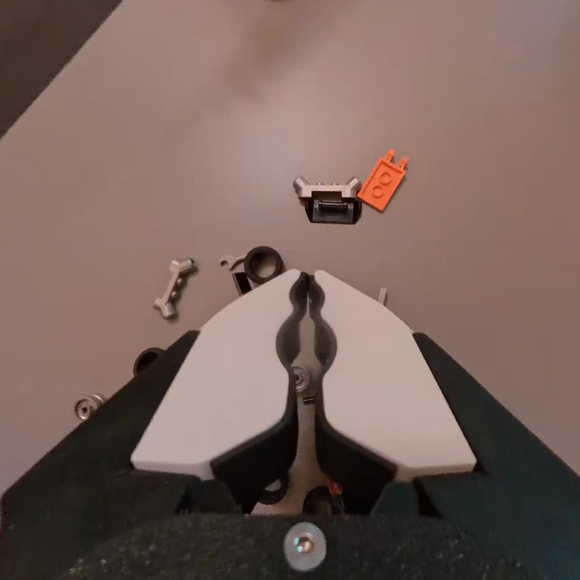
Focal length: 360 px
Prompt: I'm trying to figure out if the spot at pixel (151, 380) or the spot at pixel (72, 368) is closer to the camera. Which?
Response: spot at pixel (151, 380)

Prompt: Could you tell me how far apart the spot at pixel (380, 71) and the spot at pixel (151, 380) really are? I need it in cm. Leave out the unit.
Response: 20

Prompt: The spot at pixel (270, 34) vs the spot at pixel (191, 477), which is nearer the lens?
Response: spot at pixel (191, 477)

